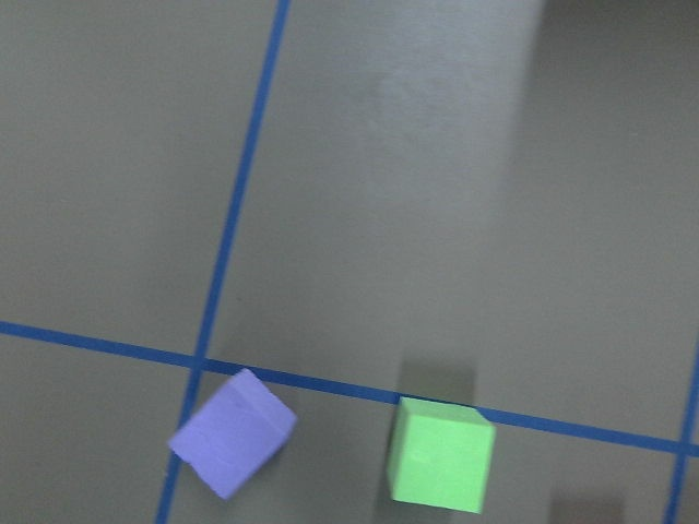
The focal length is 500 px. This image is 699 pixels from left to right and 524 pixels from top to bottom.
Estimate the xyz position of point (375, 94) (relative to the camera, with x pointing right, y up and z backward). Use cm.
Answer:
(2.1, 13.9, -42.1)

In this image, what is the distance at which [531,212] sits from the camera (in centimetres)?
41.4

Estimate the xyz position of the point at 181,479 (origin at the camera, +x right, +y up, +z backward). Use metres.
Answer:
(-0.135, -0.177, -0.406)

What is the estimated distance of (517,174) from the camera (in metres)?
0.416

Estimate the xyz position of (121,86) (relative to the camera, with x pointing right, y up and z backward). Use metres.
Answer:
(-0.192, 0.146, -0.423)

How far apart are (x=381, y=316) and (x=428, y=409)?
0.270 ft

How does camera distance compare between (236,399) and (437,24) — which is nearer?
(236,399)

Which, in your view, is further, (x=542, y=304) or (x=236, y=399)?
(x=542, y=304)

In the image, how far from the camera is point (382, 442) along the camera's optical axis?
40.6cm

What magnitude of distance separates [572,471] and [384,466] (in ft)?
0.495

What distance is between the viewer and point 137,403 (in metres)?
0.409

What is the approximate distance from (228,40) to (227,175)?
115 millimetres

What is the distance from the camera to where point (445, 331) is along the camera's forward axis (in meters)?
0.410

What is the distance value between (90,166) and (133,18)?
0.132m

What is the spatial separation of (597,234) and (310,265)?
0.777ft

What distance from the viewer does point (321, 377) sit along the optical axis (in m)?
0.410

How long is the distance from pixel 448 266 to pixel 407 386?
0.338 feet

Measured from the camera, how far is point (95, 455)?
1.337ft

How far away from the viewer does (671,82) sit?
418 mm

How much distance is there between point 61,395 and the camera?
1.345ft

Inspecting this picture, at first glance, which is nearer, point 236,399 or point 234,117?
point 236,399
